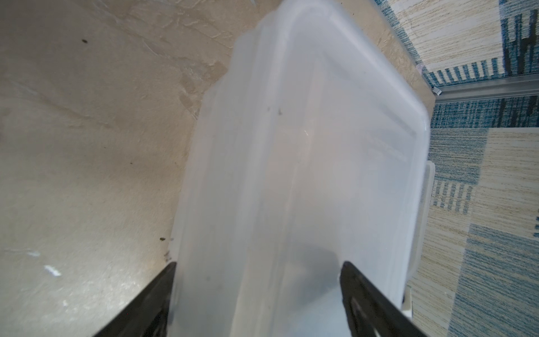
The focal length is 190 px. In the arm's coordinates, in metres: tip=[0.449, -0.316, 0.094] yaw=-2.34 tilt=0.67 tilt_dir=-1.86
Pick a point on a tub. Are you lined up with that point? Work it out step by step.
Tub: pixel (306, 146)
Spot straight below the gripper: (209, 215)
Error right in the picture: about 0.017 m
Error up in the picture: about 0.058 m
Picture right, in the arm's axes = (cos(yaw), sin(yaw)) = (cos(-2.34), sin(-2.34)) = (-0.696, -0.718)
Picture up, in the arm's axes = (-sin(yaw), cos(yaw)) = (0.718, -0.696)
Move = error right * picture right + error up * picture up = 0.017 * (-0.696, -0.718) + 0.058 * (0.718, -0.696) = (0.030, -0.053) m
Target = tip + move = (0.449, -0.316) + (0.030, -0.053) = (0.479, -0.369) m
Distance to move = sqrt(0.030^2 + (-0.053)^2) = 0.061 m
Lined up (within 0.02 m)? 0.061 >= 0.02, so no
